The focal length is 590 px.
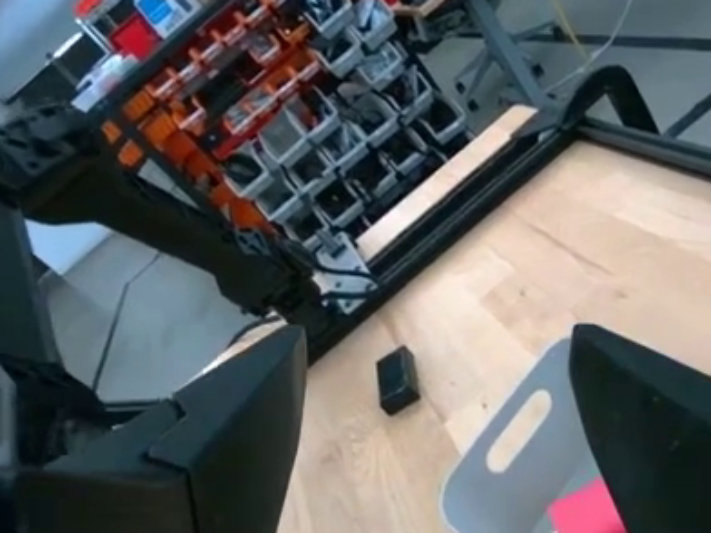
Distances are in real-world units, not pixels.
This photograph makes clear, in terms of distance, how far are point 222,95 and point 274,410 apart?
96.68 inches

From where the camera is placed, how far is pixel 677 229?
0.462 meters

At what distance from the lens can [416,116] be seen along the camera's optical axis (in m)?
2.372

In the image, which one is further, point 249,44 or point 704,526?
point 249,44

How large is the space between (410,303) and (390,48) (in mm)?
1829

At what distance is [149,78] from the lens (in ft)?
7.898

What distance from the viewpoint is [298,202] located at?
250.9 centimetres

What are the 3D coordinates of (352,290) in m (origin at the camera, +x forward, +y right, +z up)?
(0.695, -0.002, -0.029)

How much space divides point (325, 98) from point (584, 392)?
2309 millimetres

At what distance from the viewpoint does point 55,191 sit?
0.409 meters

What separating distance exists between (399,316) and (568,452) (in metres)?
0.294

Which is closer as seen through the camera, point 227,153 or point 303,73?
point 303,73

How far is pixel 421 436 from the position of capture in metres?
0.492

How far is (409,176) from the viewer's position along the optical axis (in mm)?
2465

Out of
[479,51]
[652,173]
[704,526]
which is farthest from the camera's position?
[479,51]

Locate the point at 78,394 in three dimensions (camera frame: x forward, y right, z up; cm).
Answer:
(28.0, -12.9, -6.0)

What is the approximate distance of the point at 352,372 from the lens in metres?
0.622

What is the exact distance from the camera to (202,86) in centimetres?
235.1

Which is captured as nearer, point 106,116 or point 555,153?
point 555,153

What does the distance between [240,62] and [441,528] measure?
7.173 ft

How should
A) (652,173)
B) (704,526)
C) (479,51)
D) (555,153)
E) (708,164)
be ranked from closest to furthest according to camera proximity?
1. (704,526)
2. (708,164)
3. (652,173)
4. (555,153)
5. (479,51)

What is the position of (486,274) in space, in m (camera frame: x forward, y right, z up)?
(0.589, 0.133, -0.008)

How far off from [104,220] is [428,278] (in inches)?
13.44
